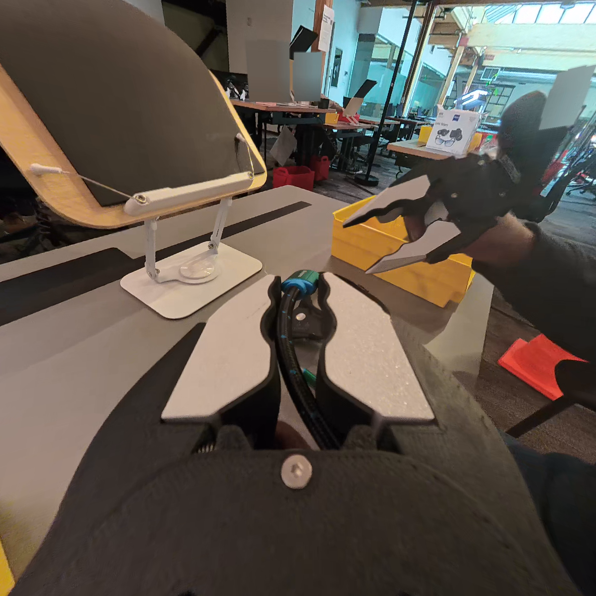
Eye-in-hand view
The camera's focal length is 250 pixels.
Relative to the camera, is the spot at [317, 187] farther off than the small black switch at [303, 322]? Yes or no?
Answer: yes
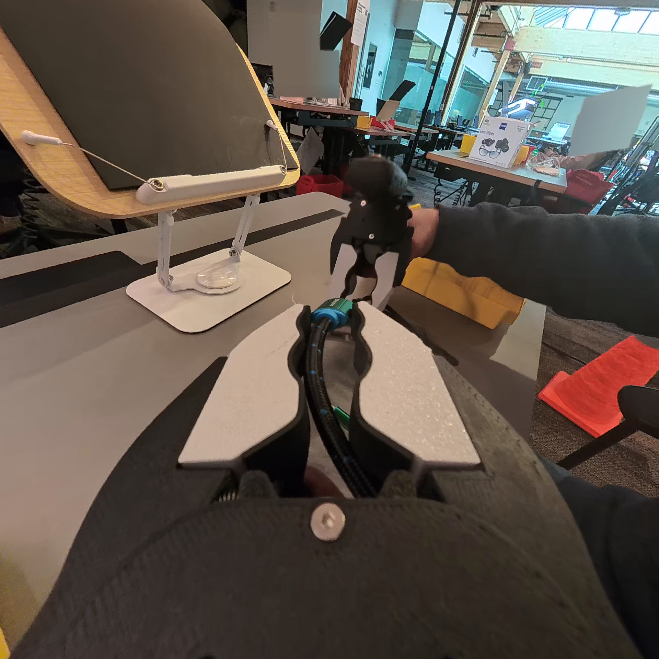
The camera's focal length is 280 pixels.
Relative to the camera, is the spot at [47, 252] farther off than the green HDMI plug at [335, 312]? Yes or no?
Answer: yes
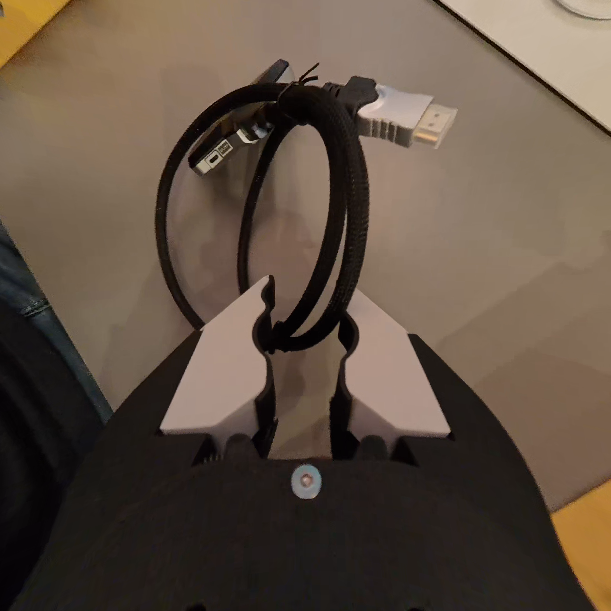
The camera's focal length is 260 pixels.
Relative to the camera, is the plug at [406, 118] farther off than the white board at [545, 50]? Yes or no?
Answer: no
